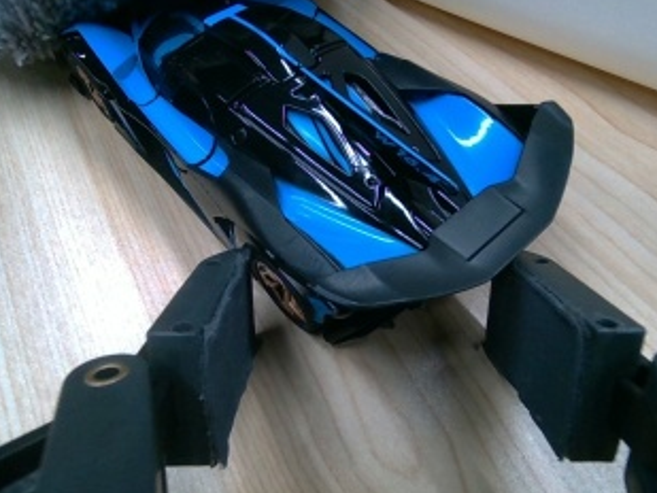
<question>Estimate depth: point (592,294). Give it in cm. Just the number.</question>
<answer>7.1</answer>
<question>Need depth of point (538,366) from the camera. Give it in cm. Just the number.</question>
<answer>7.4</answer>
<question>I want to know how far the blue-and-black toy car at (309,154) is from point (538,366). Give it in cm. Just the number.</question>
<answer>5.5</answer>
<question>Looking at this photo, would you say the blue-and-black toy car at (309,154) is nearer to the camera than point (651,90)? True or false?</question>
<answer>true</answer>
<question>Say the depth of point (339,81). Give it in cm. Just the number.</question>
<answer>9.7</answer>
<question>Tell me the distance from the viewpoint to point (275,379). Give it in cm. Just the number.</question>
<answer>10.3</answer>
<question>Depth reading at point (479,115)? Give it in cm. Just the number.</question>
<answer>9.1</answer>
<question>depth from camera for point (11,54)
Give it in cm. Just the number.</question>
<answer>13.3</answer>
